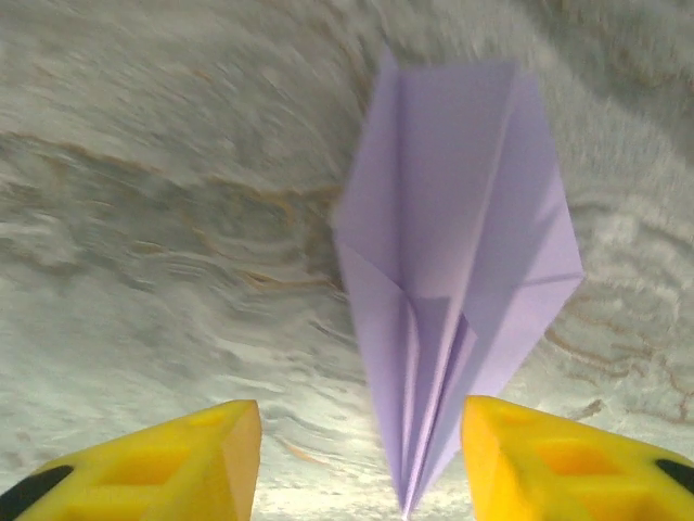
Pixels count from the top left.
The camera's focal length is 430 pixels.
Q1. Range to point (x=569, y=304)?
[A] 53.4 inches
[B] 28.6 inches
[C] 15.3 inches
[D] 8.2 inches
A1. D

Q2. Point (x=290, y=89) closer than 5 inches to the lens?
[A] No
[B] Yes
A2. A

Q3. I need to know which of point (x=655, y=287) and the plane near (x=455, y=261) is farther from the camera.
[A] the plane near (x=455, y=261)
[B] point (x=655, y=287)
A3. B

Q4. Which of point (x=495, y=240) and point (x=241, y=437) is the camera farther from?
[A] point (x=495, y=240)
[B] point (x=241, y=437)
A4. A

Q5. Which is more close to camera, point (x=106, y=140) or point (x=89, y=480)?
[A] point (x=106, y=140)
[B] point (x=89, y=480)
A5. B

